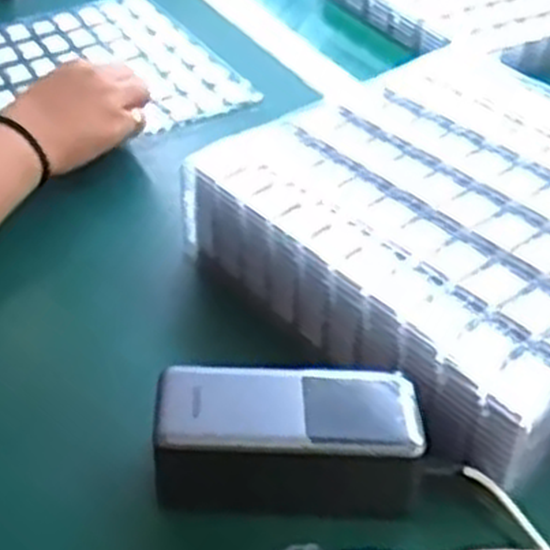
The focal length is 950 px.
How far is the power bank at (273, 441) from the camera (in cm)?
48.5
